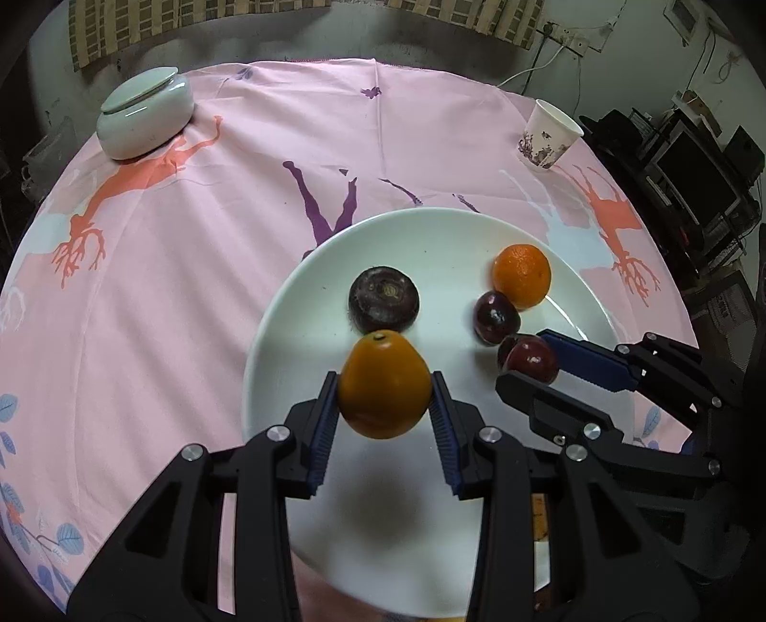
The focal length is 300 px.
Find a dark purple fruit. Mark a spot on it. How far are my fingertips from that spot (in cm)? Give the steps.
Where the fingertips would meet: pixel (382, 380), depth ≈ 13.1 cm
Dark purple fruit: pixel (384, 299), depth ≈ 16.1 cm
Forward = object depth − fingertip depth = 16.1 − 13.1 = 3.0 cm
Right of the fingertips ≈ 0.1 cm
Down from the fingertips ≈ -3.7 cm
Distance = √(forward² + right² + down²) = √(3.0² + 0.1² + (-3.7)²) = 4.8 cm
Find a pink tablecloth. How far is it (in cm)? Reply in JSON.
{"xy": [192, 230], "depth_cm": 18.8}
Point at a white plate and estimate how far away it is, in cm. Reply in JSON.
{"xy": [287, 326], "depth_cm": 14.5}
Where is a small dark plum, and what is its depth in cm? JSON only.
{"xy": [496, 311], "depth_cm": 17.0}
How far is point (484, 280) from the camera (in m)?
0.203
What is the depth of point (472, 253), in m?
0.202
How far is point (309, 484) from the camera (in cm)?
6.4
